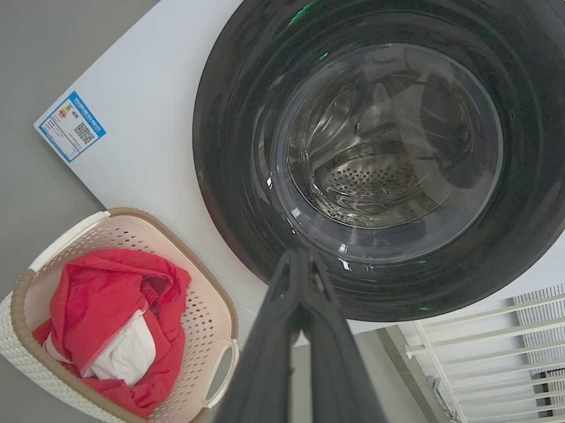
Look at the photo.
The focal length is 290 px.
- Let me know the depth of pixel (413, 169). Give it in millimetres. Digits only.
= 378
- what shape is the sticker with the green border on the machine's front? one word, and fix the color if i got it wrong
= blue
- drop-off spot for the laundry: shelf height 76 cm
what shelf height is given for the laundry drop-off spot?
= the shelf height given is 76 cm.
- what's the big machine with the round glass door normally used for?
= it's normally used for washing clothes.
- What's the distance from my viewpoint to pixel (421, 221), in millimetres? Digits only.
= 405
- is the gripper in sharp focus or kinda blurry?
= the gripper looks kinda blurry.
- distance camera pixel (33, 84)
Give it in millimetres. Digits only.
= 483
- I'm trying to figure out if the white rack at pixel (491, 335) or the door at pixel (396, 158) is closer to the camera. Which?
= door
